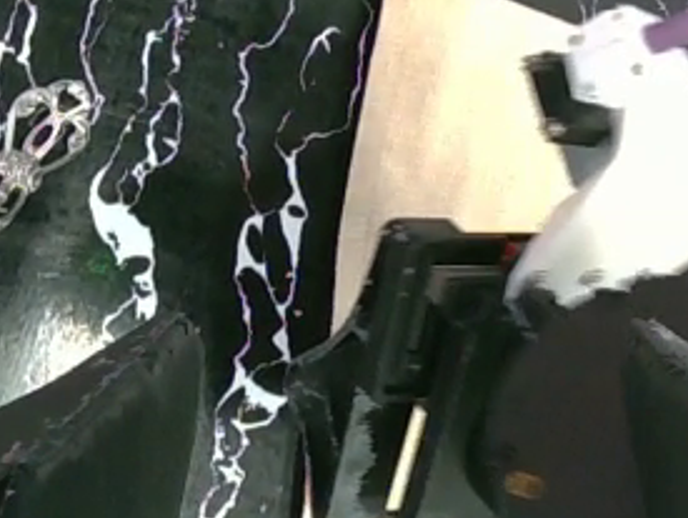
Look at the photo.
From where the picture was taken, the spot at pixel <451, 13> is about 15.3 inches away.
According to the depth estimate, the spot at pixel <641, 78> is 9.3 inches from the camera.
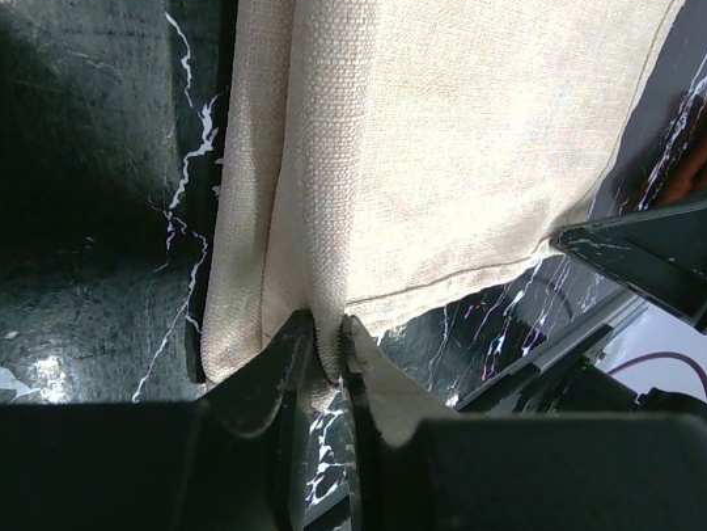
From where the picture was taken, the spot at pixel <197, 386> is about 6.2 inches away.
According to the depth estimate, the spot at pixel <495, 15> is 6.6 inches from the camera.
